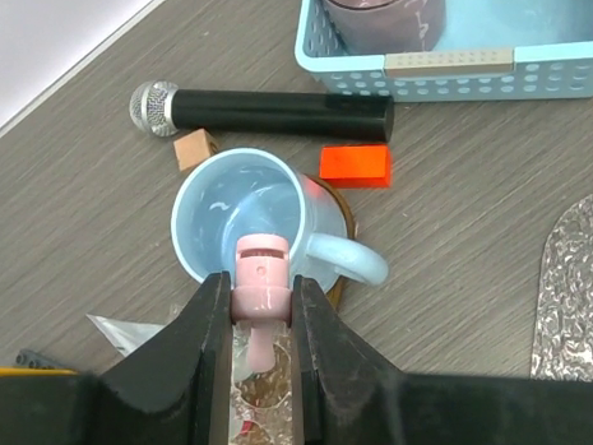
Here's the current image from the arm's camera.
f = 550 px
Question: What is the depth value of the point at (x=209, y=134)? In centimeters, please.
Answer: 47.6cm.

Question: Range to the point at (x=240, y=418)? In centimeters, please.
Answer: 31.6cm.

Question: Which has the lower depth value, the point at (x=59, y=9) or the point at (x=455, y=413)?
Answer: The point at (x=455, y=413).

Question: What depth does the camera see the point at (x=480, y=347) at? In centimeters, please.
Answer: 38.0cm.

